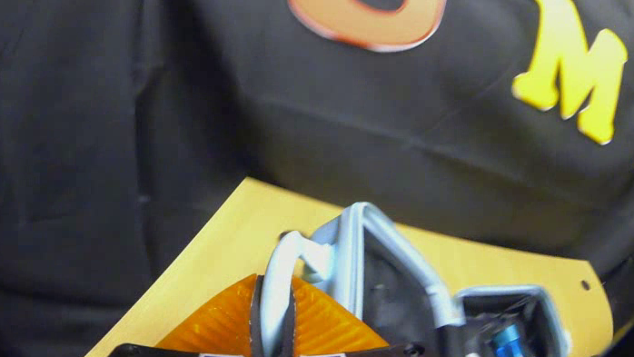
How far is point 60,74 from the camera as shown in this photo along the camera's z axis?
0.304 meters

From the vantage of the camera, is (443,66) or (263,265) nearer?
(263,265)

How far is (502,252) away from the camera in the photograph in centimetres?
55.2

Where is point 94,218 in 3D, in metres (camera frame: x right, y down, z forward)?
(-0.447, 0.105, 0.462)

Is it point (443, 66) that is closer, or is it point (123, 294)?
point (443, 66)

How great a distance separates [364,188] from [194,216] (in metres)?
0.387

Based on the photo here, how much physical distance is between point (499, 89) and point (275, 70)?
40.4 centimetres

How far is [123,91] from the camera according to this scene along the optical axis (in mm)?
409

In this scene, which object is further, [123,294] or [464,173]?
[123,294]

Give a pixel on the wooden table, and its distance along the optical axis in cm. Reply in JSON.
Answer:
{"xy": [208, 269], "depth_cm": 32.9}

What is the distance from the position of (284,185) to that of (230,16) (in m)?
0.378

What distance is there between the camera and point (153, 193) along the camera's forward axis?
567 millimetres

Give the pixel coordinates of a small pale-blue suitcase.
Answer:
(389, 260)

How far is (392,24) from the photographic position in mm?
408

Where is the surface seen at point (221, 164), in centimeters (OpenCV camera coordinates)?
(-19.6, -3.0, 57.4)

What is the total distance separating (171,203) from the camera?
0.595 metres

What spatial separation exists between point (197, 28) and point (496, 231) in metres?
0.771

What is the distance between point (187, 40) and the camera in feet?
1.392

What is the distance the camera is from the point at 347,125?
495 mm
